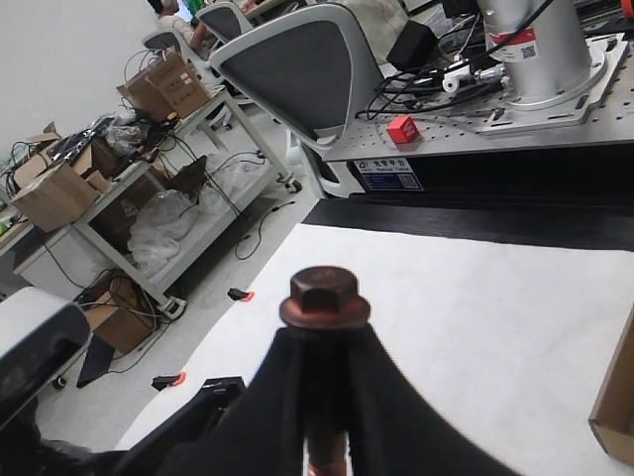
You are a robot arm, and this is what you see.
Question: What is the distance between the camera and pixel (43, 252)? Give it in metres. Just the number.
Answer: 2.27

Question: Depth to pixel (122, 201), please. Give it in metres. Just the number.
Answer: 2.81

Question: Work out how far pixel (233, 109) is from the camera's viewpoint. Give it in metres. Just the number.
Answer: 2.49

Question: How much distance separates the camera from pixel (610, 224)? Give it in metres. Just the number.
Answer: 0.50

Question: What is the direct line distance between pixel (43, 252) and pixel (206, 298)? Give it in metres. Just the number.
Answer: 0.78

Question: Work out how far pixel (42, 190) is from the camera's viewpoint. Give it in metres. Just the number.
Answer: 2.03

